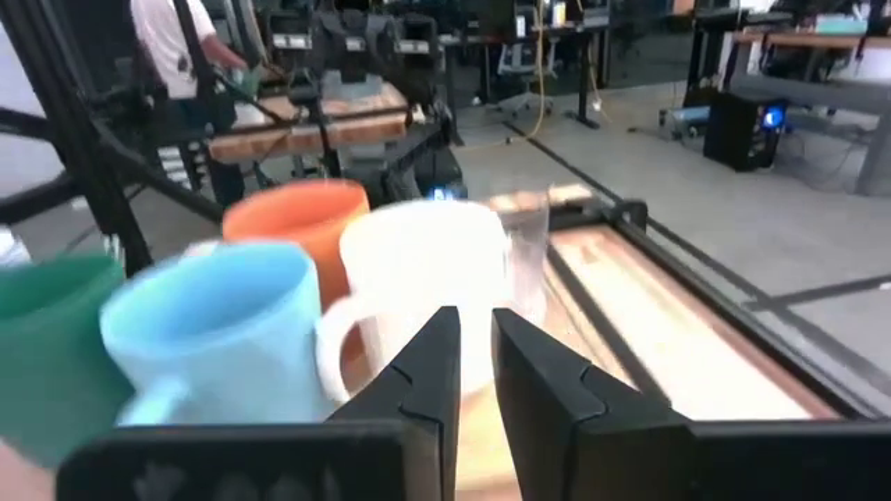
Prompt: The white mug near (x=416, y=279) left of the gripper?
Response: Yes.

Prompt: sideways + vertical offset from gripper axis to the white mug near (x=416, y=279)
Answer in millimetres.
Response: left by 23, down by 34

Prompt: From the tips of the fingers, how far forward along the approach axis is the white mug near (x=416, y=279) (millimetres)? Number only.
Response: 101

